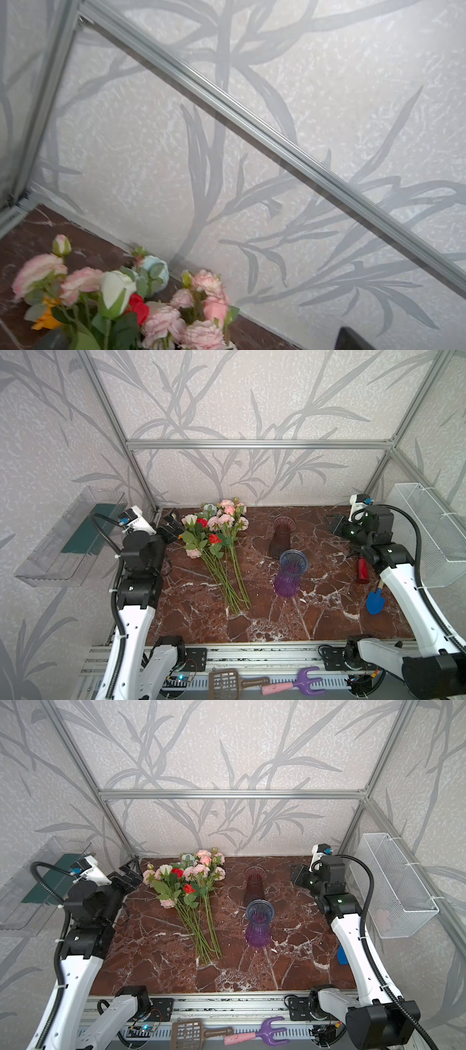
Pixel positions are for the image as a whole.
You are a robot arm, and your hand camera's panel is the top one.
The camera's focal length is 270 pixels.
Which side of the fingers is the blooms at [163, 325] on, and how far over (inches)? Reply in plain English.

Measured sideways from the fingers, the position of the blooms at [163, 325] is 2.3 in left.

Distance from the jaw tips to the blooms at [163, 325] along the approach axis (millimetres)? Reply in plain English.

Projected onto the approach axis, the distance from the fingertips to the blooms at [163, 325] comes to 244 mm.

